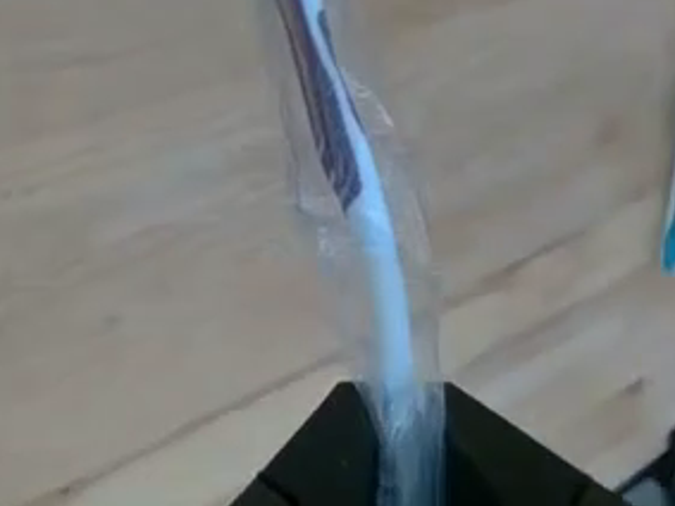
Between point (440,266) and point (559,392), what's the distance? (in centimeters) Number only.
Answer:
15.6
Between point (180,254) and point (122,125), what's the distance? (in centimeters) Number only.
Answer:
5.7
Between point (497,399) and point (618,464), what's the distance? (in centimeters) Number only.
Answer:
16.9
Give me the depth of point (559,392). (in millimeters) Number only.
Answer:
491
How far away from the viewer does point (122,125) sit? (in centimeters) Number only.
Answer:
27.9
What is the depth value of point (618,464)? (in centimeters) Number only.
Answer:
56.4
